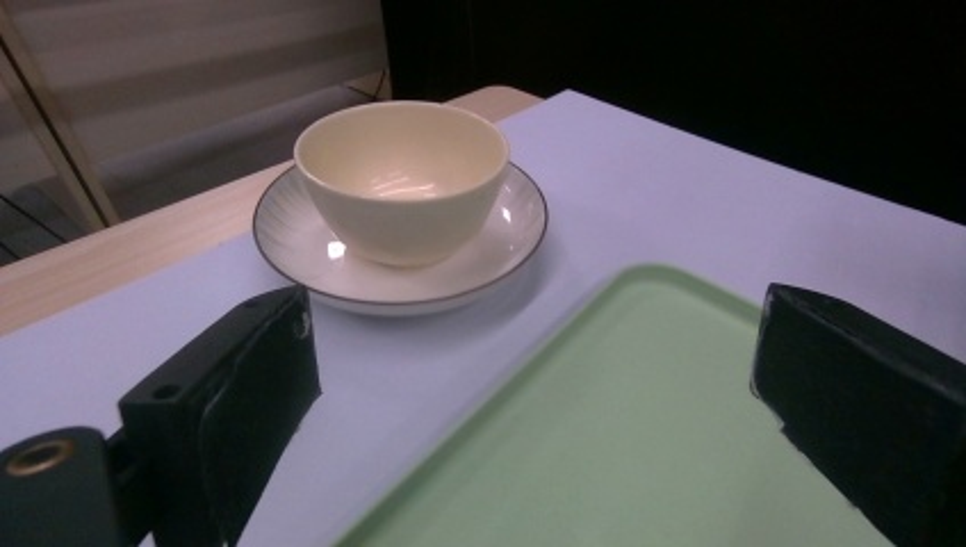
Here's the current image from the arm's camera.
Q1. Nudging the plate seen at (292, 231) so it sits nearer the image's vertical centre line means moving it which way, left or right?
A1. right

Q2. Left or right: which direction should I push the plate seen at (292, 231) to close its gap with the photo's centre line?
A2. right

